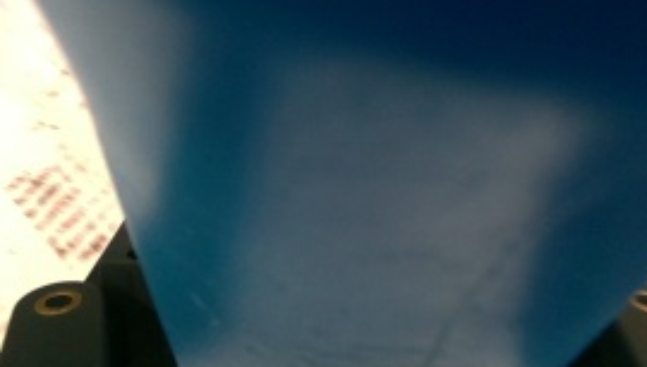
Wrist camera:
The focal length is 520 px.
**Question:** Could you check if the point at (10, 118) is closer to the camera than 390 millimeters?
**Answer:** Yep

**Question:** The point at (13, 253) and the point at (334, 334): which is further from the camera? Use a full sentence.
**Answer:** Looking at the point at (13, 253) and the point at (334, 334), the one further back is the point at (13, 253).

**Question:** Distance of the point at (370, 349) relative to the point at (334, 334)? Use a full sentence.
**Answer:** The 3D distance between the point at (334, 334) and the point at (370, 349) comes to 5 millimeters.

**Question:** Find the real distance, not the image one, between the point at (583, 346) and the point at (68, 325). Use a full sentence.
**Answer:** distance from the point at (583, 346) to the point at (68, 325) is roughly 71 millimeters

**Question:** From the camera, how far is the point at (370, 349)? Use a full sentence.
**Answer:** From where the picture was taken, the point at (370, 349) is about 63 millimeters away.

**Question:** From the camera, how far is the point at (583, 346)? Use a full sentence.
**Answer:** Relative to the camera, the point at (583, 346) sits at a depth of 77 millimeters.

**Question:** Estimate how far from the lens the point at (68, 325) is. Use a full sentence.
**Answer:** The z-distance from the camera to the point at (68, 325) is 66 millimeters.

